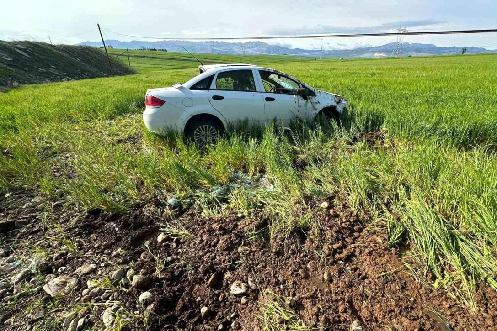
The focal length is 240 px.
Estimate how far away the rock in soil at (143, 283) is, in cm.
198.6
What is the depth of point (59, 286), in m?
1.989
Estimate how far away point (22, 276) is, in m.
2.094
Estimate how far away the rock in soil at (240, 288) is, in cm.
195.9
